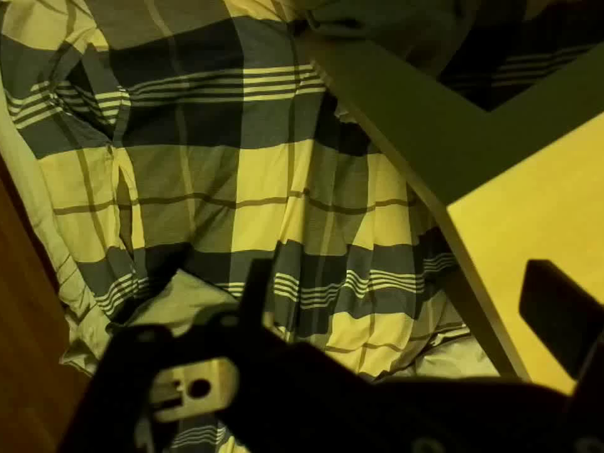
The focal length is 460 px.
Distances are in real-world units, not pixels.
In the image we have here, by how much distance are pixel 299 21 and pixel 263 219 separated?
259 mm

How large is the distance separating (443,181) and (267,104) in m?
0.39

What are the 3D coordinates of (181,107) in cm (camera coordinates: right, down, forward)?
(-14.7, -14.6, 56.7)

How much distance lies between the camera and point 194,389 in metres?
0.11

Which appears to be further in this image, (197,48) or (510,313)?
(197,48)

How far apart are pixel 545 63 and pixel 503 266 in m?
0.47

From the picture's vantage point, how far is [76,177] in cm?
60.1

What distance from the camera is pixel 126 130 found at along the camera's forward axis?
58.3 centimetres

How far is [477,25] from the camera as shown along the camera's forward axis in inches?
22.42

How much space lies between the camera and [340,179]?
630 mm

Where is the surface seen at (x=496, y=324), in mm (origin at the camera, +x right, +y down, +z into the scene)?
(116, 59, 275)

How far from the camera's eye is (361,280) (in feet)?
2.45

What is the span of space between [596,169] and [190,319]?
0.57 meters

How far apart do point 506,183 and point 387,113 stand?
0.11m

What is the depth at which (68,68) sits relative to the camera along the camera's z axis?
0.53m

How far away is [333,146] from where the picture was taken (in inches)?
24.03

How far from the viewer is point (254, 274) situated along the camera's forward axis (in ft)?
0.48

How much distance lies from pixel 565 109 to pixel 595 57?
4.2 cm

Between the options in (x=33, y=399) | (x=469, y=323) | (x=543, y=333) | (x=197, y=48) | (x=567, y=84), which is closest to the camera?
(x=543, y=333)

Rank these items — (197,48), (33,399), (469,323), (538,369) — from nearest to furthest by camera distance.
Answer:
(538,369)
(197,48)
(469,323)
(33,399)

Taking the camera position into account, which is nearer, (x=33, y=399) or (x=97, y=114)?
(x=97, y=114)

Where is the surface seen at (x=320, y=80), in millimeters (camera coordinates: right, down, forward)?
(24, -187, 592)
